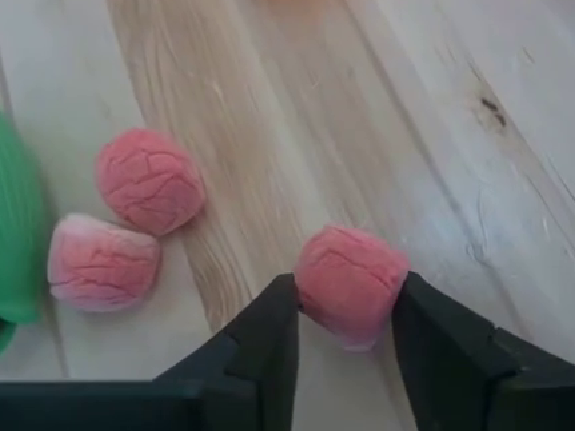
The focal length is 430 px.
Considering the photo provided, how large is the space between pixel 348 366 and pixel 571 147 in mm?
89

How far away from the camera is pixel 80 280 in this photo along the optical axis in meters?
0.111

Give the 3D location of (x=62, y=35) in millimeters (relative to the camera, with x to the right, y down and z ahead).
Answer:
(-83, -67, 162)

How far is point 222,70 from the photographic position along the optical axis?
0.147 meters

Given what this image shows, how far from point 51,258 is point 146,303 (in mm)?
29

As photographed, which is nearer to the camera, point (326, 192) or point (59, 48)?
point (326, 192)

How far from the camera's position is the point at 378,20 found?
0.143 meters

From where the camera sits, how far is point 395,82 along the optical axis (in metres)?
0.136

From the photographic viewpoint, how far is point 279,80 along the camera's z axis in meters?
0.142

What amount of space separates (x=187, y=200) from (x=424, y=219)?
6.7 cm

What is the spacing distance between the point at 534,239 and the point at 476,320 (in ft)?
0.179

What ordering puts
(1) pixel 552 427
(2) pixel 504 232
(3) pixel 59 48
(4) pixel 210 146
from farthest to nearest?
(3) pixel 59 48 → (4) pixel 210 146 → (2) pixel 504 232 → (1) pixel 552 427

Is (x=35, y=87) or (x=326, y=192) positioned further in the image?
(x=35, y=87)

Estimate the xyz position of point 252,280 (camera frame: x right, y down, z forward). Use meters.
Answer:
(-0.010, 0.019, 0.126)

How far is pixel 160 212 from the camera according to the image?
119 millimetres

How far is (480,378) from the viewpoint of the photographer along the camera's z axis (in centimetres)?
6.2

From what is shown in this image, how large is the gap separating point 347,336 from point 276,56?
0.309 ft

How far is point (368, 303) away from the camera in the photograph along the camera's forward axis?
0.318 feet

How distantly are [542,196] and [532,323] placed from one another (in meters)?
0.035

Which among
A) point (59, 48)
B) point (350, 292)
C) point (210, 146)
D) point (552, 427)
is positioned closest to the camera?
point (552, 427)

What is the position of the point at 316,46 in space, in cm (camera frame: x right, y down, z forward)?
(1.0, -5.6, 14.4)

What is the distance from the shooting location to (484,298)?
115 mm

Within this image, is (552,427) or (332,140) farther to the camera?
(332,140)
